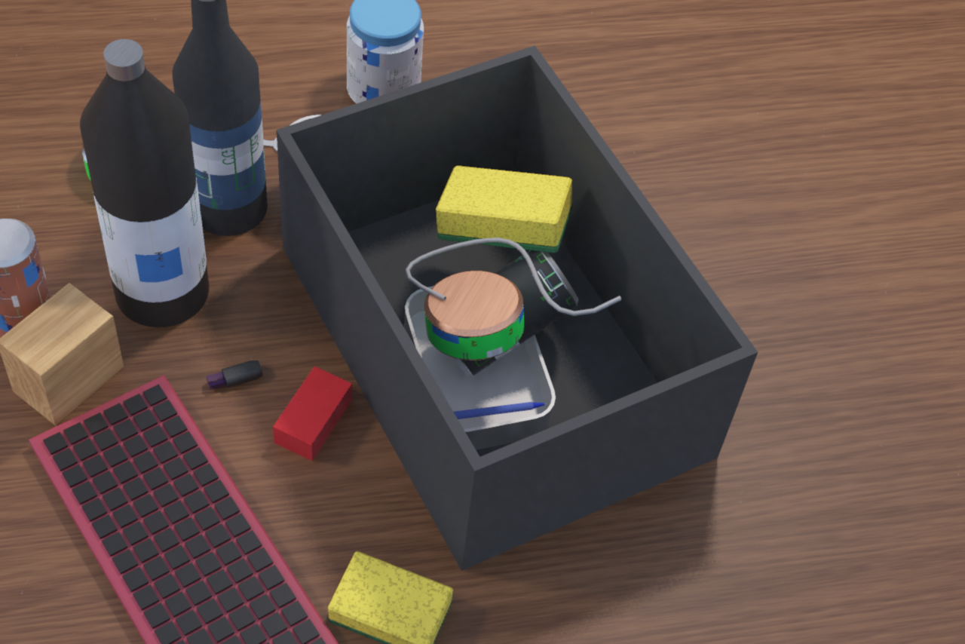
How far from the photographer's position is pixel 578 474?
1.28m

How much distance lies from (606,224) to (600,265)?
0.06 meters

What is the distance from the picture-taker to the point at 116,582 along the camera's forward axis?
128.0cm

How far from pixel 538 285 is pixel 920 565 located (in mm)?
414

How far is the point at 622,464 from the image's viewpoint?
1.31 meters

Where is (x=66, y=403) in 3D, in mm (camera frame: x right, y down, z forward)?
(-366, 72, 1371)

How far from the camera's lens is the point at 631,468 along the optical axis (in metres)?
1.33

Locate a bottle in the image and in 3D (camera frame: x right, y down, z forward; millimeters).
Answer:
[145, 191], at (-278, -107, 1288)

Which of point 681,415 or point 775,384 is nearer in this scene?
point 681,415

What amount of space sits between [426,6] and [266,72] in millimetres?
200

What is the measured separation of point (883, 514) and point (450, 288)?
0.43 metres

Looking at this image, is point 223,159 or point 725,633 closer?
point 725,633

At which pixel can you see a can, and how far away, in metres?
[474,315], 1.316 metres

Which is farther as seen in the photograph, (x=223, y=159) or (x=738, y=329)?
(x=223, y=159)

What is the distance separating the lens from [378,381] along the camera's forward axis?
4.445 ft

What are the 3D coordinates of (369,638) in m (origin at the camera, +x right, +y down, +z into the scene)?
(-0.093, 0.260, 1.280)

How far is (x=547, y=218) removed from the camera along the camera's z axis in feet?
4.49

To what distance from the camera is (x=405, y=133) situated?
144.4 cm

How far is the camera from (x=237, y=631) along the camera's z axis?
1.26 metres
